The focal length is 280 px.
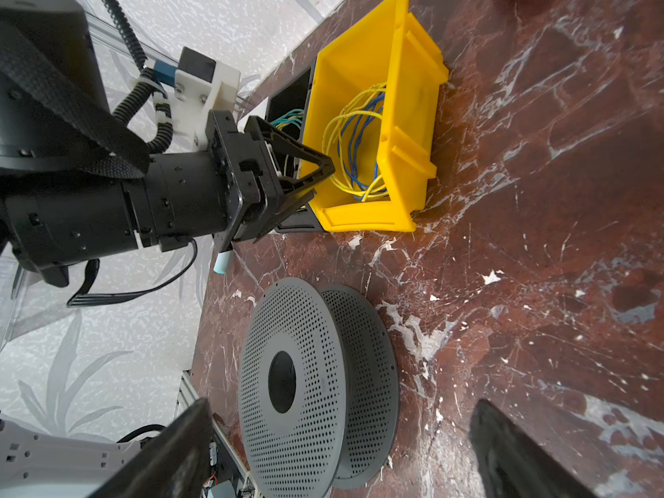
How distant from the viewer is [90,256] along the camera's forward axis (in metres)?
0.167

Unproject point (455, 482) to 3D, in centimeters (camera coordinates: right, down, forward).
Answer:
(9.2, 16.2, 20.4)

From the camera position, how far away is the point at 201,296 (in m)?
0.804

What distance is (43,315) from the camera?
61.2 centimetres

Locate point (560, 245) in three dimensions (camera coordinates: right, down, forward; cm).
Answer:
(15.0, -0.2, 18.1)

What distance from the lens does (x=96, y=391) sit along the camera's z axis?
2.190 feet

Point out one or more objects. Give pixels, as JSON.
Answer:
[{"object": "grey perforated spool", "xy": [294, 388]}]

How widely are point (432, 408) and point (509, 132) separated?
217mm

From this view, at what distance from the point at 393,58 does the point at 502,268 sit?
17.2cm

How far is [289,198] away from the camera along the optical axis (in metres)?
0.211

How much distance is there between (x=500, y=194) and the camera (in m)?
0.215

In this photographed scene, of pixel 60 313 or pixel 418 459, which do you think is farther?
pixel 60 313

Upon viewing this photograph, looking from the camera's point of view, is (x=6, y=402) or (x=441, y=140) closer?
(x=441, y=140)

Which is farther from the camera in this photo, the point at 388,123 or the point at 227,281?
the point at 227,281

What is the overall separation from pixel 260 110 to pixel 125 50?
501 millimetres

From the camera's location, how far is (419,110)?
0.239 m

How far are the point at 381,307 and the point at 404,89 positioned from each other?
18.5 centimetres

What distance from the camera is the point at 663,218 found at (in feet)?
0.486
